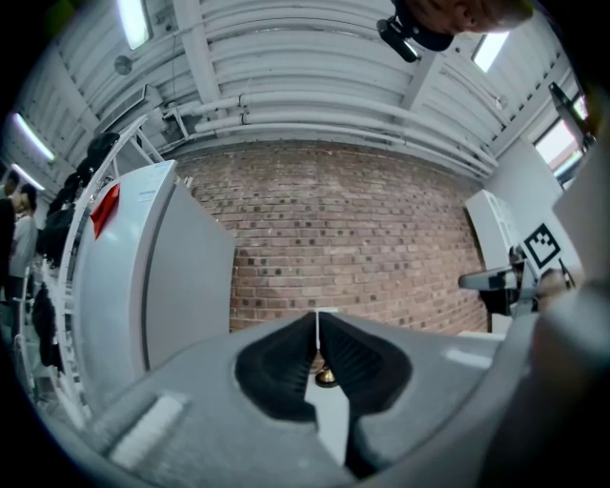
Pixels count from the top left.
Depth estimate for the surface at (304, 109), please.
about 92.8 cm
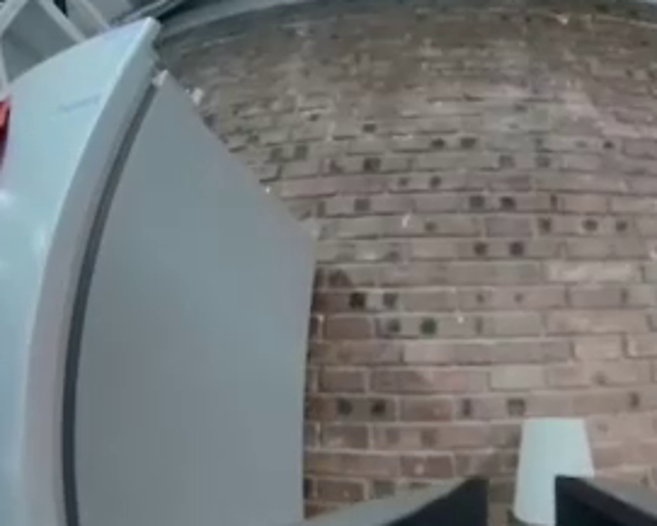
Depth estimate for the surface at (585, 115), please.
about 76.4 cm
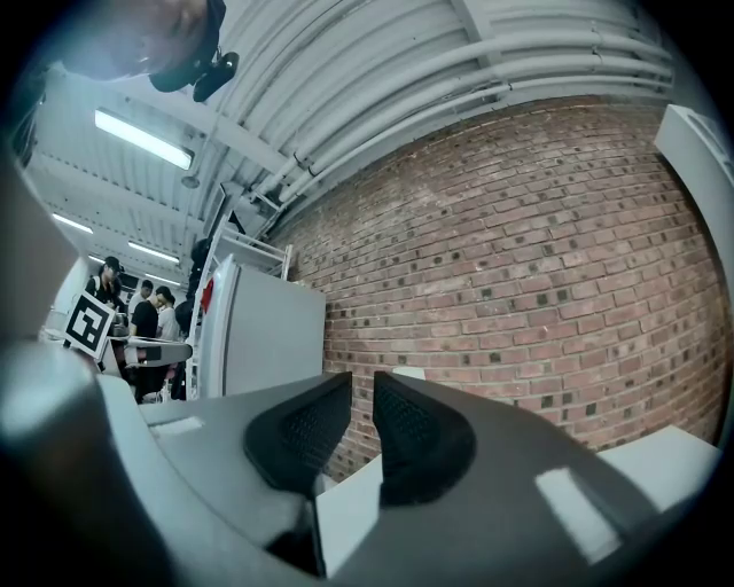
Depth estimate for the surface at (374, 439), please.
about 64.2 cm
